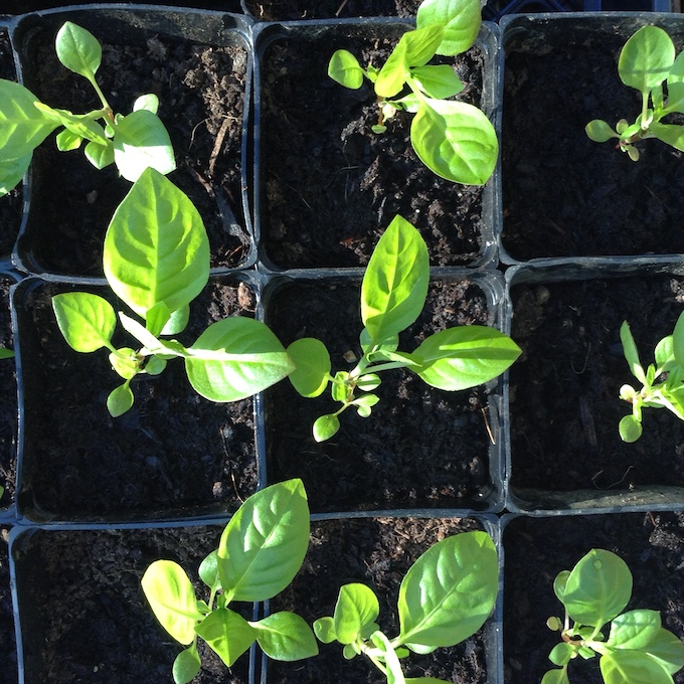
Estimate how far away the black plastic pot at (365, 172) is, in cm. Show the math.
Opposite edges: (362, 25), (362, 266)
Real span ~ 9.0 cm
Span in pixels = 266 - 25 = 241 px
Focal length ~ 920 px
Depth = focal length * real span / span in pixels = 920 * 9.0 / 241 = 34.4 cm
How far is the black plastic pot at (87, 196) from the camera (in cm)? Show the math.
Opposite edges: (101, 10), (99, 277)
Real span ~ 9.9 cm
Span in pixels = sqrt((101 - 99)**2 + (277 - 10)**2) = 267 px
Depth = focal length * real span / span in pixels = 920 * 9.9 / 267 = 34.1 cm
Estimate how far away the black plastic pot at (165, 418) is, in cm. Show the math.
Opposite edges: (24, 405), (252, 405)
Real span ~ 8.4 cm
Span in pixels = 252 - 24 = 228 px
Depth = focal length * real span / span in pixels = 920 * 8.4 / 228 = 33.9 cm
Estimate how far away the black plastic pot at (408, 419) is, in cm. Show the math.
Opposite edges: (350, 281), (350, 511)
Real span ~ 8.6 cm
Span in pixels = 511 - 281 = 230 px
Depth = focal length * real span / span in pixels = 920 * 8.6 / 230 = 34.4 cm
